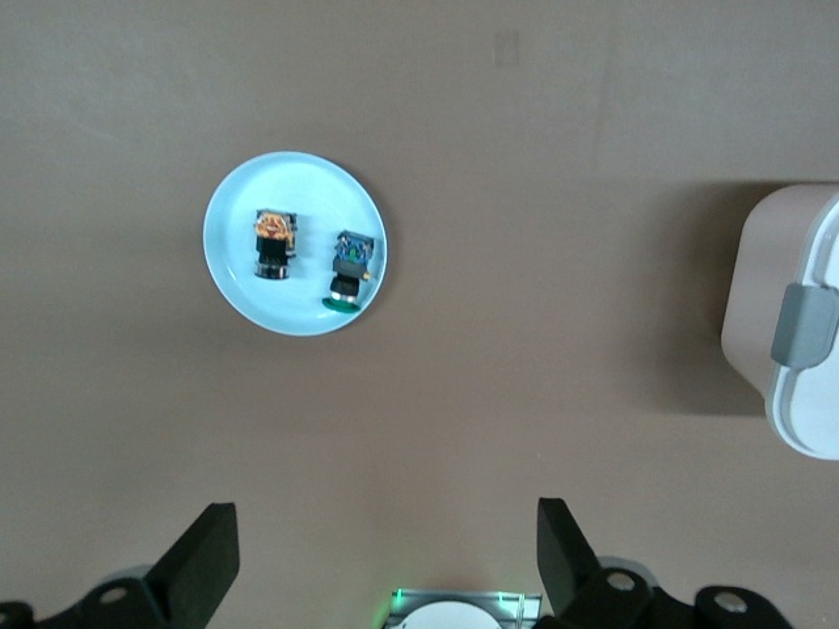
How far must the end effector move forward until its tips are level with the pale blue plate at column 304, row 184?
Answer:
353 mm
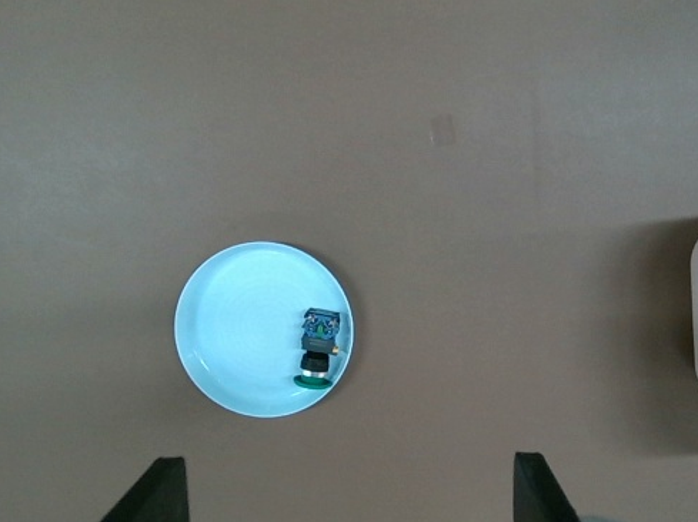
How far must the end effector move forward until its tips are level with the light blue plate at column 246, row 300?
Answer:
415 mm
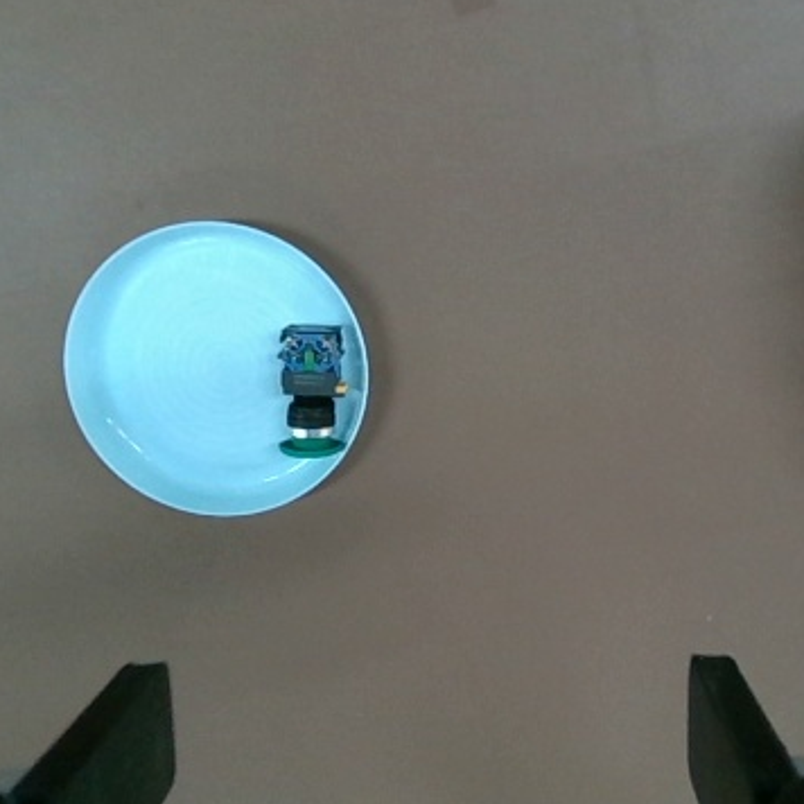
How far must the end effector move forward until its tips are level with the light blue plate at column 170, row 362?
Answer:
383 mm
